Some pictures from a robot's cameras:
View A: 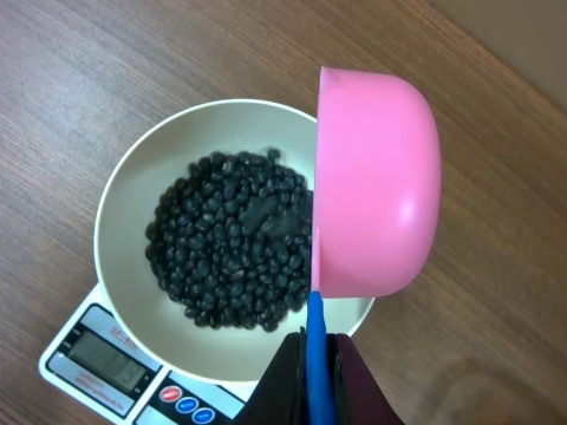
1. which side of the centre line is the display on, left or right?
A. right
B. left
B.
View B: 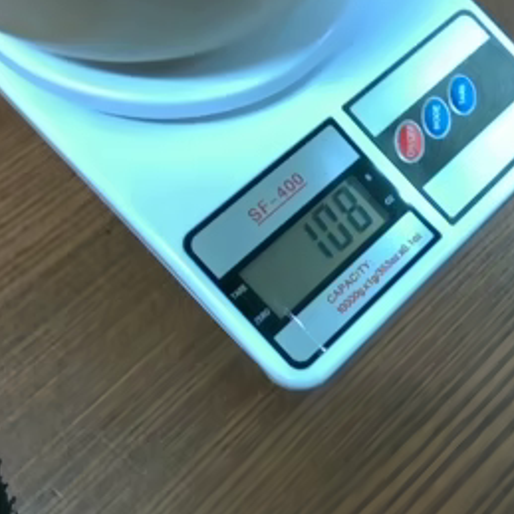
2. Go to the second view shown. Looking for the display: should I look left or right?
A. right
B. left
A.
